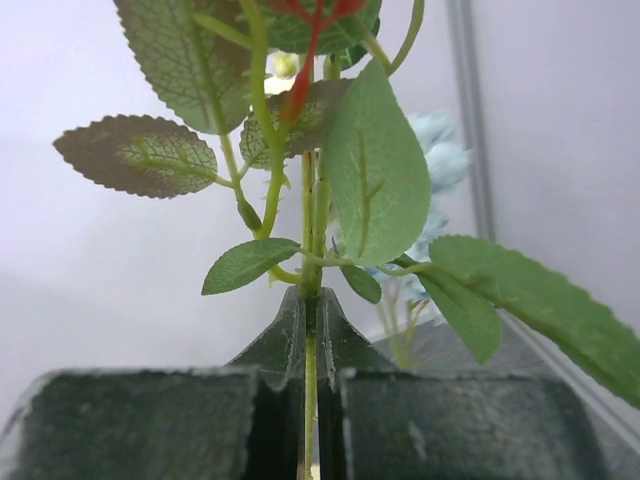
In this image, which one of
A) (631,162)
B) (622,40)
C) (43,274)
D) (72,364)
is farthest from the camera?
(72,364)

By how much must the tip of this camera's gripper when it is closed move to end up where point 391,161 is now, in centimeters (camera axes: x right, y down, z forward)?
(2.0, -4.1, -5.0)

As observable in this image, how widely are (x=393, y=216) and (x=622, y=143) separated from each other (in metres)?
0.460

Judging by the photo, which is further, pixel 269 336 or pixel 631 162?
pixel 631 162

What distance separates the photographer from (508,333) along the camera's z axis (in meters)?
0.729

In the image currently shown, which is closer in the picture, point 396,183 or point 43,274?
point 396,183

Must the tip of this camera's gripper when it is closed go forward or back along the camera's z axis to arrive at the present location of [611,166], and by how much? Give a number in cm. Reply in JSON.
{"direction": "forward", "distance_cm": 29.9}

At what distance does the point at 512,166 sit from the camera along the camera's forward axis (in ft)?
2.066

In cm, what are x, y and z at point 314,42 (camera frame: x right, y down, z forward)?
(-0.1, -4.7, 9.2)

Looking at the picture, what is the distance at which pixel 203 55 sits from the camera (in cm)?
9.5

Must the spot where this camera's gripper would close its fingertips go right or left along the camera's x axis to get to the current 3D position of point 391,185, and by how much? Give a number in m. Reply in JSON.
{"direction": "right", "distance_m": 0.021}

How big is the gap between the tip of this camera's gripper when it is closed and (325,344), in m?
0.059

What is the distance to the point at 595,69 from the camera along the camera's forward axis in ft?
1.395

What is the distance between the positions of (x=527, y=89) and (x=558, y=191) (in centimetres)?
14.9

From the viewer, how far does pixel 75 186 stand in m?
0.596

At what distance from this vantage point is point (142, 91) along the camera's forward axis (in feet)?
1.859

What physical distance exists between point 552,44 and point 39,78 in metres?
0.673

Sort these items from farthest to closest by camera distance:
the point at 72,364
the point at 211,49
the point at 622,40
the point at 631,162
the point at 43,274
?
the point at 72,364
the point at 43,274
the point at 631,162
the point at 622,40
the point at 211,49

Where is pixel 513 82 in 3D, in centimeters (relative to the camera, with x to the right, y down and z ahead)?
(28.0, -22.7, 55.5)

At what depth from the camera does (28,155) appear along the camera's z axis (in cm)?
56.7

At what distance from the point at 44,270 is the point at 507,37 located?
0.792 m

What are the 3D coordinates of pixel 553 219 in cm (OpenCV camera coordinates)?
(35.2, -3.2, 58.1)

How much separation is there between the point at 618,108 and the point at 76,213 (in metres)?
0.737

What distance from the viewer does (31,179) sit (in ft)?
1.903

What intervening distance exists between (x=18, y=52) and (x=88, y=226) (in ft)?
0.834

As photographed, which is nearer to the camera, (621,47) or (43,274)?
(621,47)

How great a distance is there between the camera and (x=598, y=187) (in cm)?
47.6
